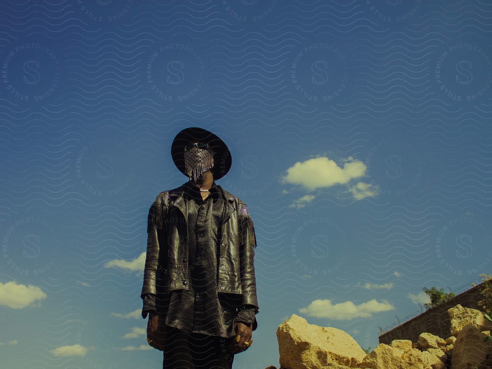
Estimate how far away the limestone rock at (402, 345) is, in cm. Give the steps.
Edge pixels: (390, 345), (412, 345)
True span ≈ 36.4 cm
Span in pixels = 412 − 390 = 22 px
Focal length ≈ 440 px
Depth = focal length × true span / span in pixels = 440 × 36.4 / 22 = 728.0 cm
